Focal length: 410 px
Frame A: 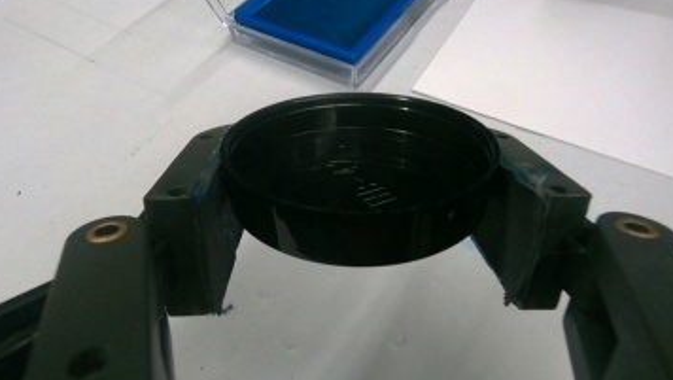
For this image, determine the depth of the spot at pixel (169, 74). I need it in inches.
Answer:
8.9 inches
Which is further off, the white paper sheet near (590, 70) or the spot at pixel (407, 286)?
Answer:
the white paper sheet near (590, 70)
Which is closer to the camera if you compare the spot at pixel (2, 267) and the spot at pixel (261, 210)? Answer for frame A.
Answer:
the spot at pixel (261, 210)
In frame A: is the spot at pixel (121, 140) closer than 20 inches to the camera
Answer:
yep
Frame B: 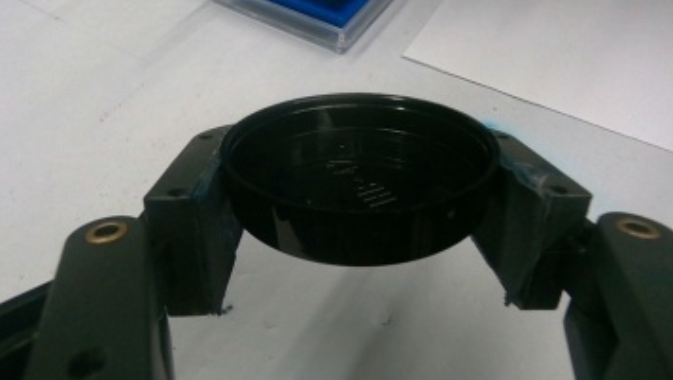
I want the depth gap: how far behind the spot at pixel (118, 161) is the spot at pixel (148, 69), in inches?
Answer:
1.1 inches
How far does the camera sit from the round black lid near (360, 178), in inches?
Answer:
4.0 inches
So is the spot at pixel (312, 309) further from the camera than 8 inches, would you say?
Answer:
nope
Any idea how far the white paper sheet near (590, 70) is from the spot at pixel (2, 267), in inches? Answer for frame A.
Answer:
11.1 inches
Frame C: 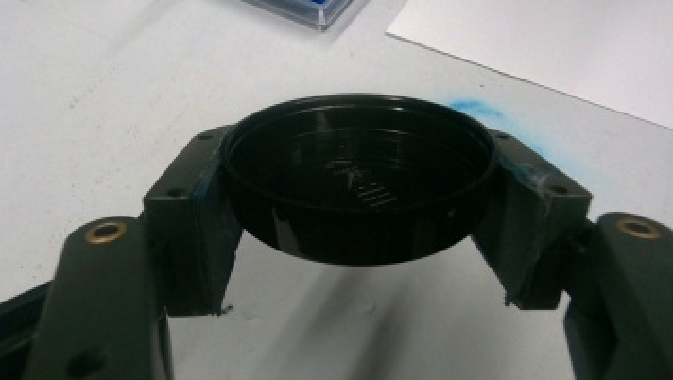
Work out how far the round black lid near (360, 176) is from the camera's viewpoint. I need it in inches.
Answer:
3.7 inches
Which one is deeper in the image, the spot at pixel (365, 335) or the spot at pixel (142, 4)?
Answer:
the spot at pixel (142, 4)
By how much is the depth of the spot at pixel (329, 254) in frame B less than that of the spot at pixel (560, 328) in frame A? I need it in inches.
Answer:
2.5 inches
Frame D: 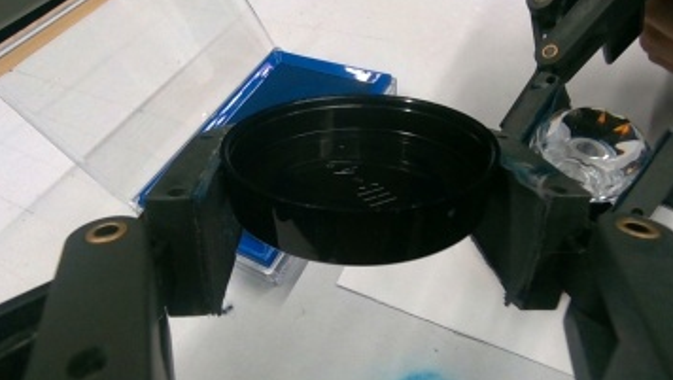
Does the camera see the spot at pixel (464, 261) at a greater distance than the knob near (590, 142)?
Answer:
yep
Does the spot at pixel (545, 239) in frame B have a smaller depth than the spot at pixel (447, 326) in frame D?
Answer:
yep
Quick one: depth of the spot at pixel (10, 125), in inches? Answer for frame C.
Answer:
6.6 inches
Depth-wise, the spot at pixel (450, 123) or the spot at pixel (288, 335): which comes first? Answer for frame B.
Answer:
the spot at pixel (450, 123)
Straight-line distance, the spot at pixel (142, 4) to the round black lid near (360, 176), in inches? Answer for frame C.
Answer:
6.8 inches
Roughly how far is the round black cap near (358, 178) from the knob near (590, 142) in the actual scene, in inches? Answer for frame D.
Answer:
3.7 inches
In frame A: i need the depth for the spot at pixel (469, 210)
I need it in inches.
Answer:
3.0 inches
